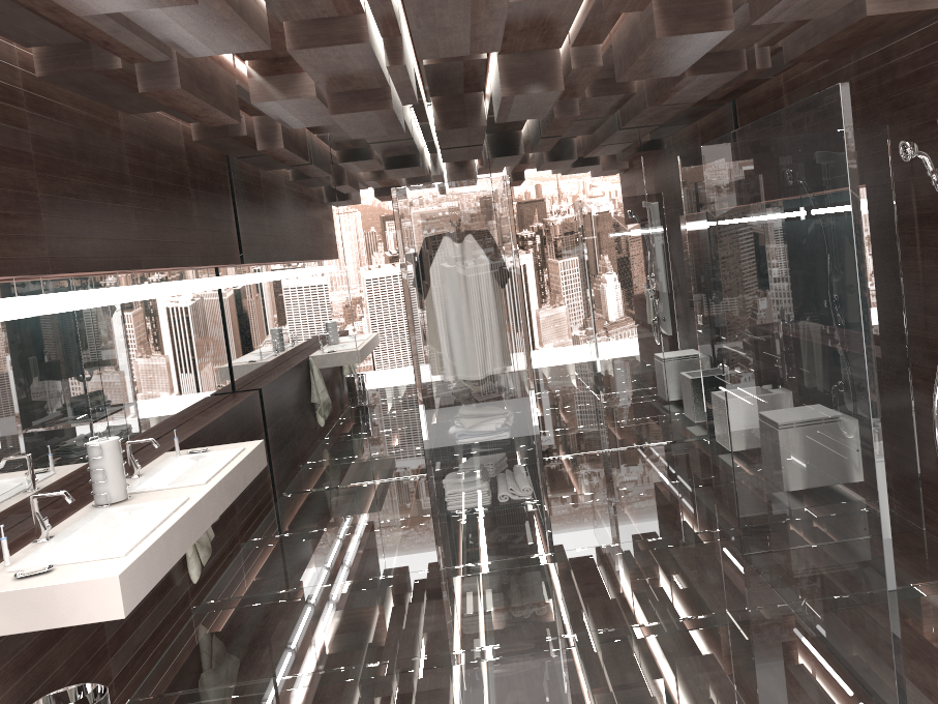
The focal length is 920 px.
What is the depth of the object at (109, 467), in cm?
363.2
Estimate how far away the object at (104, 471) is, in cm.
362.7
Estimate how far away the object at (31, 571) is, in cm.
279.2
